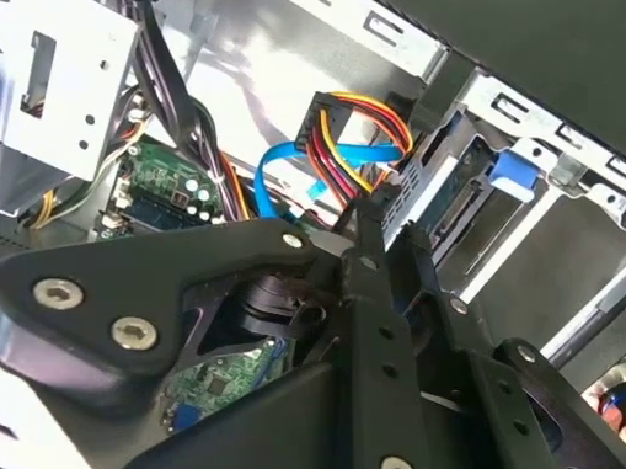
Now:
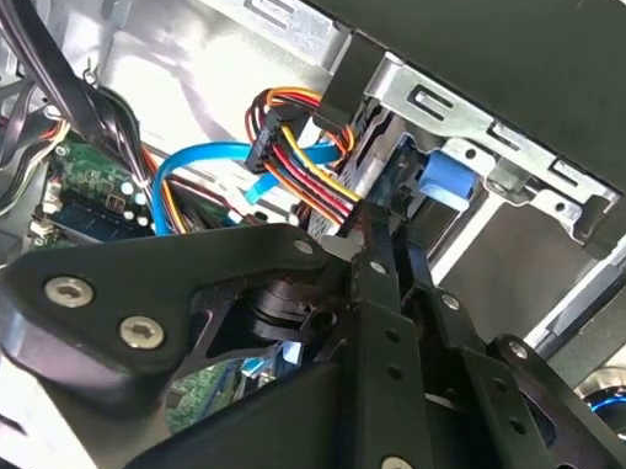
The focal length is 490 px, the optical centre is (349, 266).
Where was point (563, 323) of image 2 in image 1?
[611, 301]
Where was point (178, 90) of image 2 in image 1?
[241, 95]
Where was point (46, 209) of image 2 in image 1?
[118, 204]
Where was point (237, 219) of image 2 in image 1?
[298, 215]
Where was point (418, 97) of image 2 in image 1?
[500, 104]
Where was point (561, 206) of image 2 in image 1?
[612, 198]
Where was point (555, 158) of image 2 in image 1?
[612, 155]
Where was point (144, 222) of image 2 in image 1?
[206, 216]
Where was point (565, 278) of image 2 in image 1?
[610, 264]
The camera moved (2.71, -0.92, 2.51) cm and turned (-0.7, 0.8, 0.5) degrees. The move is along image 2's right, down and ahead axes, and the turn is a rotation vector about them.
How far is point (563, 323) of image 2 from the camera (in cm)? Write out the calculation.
In image 1: (611, 301)
Lens distortion: small
Corrected for the turn = (611, 301) rotated by (0.7, -0.8, -0.5) degrees = (602, 293)
Parallax in x = 602 - 563 = 39 px
Pixels from centre = 602 - 349 = 253 px
Depth = (focal length · move right - pixels from centre · move ahead) / parallax = (490 · 2.71 - 253 · 2.51) / 39 = (1327.9 - 635.03) / 39 = 692.87 / 39 = 17.8 cm
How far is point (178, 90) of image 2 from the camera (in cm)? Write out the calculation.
In image 1: (241, 95)
Lens distortion: small
Corrected for the turn = (241, 95) rotated by (0.7, -0.8, -0.5) degrees = (232, 89)
Parallax in x = 232 - 178 = 54 px
Pixels from centre = 232 - 349 = -117 px
Depth = (focal length · move right - pixels from centre · move ahead) / parallax = (490 · 2.71 - (-117) · 2.51) / 54 = (1327.9 - (-293.67)) / 54 = 1621.57 / 54 = 30.0 cm
